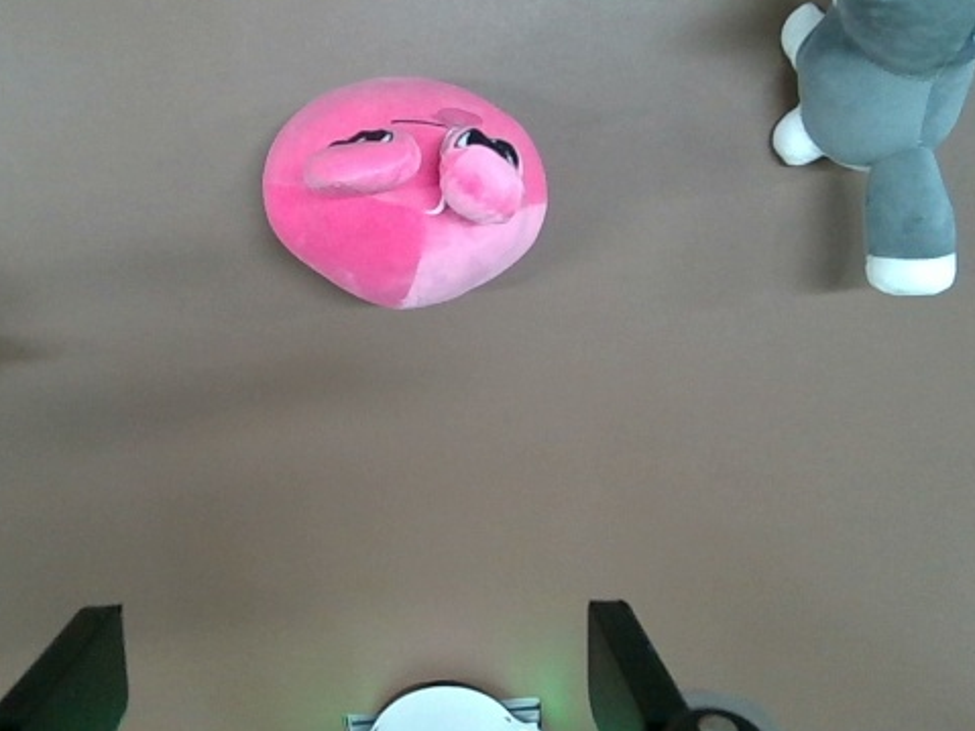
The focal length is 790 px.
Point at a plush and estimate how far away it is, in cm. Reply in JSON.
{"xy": [402, 184], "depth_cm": 41.9}
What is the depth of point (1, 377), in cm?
64.9
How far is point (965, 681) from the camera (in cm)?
72.7
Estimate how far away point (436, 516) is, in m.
0.683
